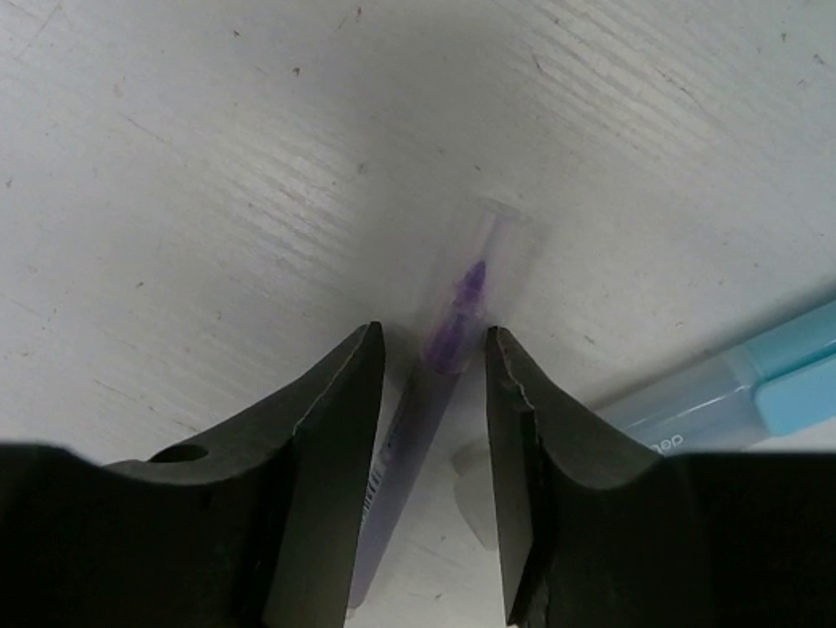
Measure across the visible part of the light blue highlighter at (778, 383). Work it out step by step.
True size ≈ 2.2 cm
Endpoints: (757, 337), (799, 429)
Size in the image = √((799 − 757)² + (429 − 337)²) = 101 px
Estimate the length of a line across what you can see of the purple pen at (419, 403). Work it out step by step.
True size ≈ 1.1 cm
Endpoints: (402, 396), (443, 414)
Size in the image = √((443 − 402)² + (414 − 396)²) = 45 px
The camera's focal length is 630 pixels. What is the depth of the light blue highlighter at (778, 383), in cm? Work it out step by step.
Depth = focal length × true size ÷ size in the image = 630 × 2.2 ÷ 101 = 13.7 cm
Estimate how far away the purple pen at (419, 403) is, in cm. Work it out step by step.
Depth = focal length × true size ÷ size in the image = 630 × 1.1 ÷ 45 = 15.4 cm
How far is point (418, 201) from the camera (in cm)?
13.9
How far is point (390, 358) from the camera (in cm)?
15.2
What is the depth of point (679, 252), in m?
0.143
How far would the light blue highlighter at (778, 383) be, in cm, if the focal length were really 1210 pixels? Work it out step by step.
Depth = focal length × true size ÷ size in the image = 1210 × 2.2 ÷ 101 = 26.4 cm
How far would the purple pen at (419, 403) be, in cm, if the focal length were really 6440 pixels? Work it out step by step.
Depth = focal length × true size ÷ size in the image = 6440 × 1.1 ÷ 45 = 157.4 cm
